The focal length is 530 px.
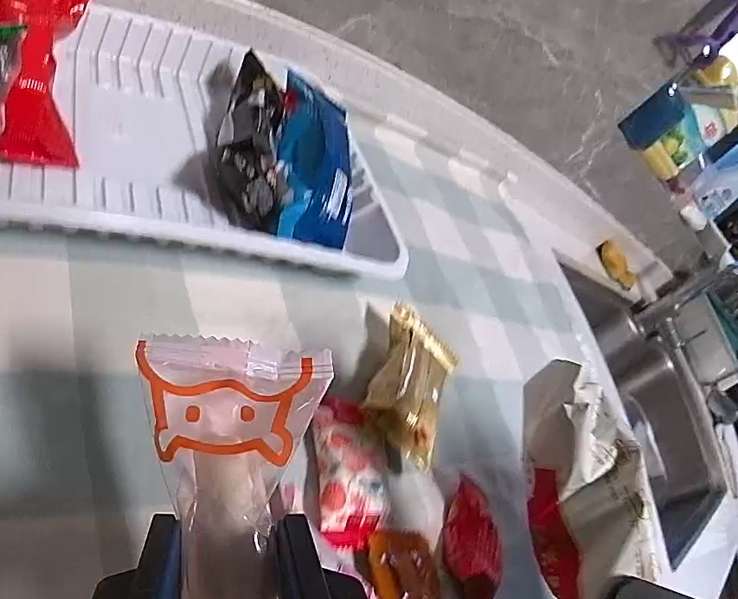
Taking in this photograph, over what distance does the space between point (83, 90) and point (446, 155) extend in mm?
366

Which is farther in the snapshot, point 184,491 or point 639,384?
point 639,384

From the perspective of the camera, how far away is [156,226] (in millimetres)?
203

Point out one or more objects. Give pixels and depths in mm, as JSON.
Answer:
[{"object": "steel sink", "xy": [668, 412], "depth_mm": 1101}, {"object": "red packet", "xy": [33, 59], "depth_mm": 187}, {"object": "blue packet", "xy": [318, 162], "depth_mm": 299}, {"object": "black packet", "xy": [244, 145], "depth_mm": 273}, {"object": "white tray", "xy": [122, 101], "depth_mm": 281}, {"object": "strawberry-print packet", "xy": [351, 478], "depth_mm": 213}]

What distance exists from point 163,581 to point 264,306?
18.3cm

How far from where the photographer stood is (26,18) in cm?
18.8

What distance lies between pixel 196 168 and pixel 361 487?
7.50 inches

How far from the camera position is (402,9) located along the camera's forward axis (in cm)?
40.0

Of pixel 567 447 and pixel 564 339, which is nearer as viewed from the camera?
pixel 567 447

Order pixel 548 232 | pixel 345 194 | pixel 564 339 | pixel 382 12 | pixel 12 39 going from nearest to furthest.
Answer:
pixel 12 39 < pixel 345 194 < pixel 382 12 < pixel 564 339 < pixel 548 232

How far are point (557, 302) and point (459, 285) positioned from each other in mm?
192

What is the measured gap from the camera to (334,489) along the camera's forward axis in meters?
0.208

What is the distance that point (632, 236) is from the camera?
2.985 ft

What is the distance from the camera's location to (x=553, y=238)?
2.336 ft

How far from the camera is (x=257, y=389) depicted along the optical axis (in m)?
0.125

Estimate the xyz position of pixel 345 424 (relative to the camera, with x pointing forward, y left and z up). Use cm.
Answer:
(23.2, 1.0, -5.4)

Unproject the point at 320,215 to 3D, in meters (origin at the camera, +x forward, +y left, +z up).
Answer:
(0.291, 0.025, 0.045)

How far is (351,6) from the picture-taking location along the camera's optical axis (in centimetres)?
38.2
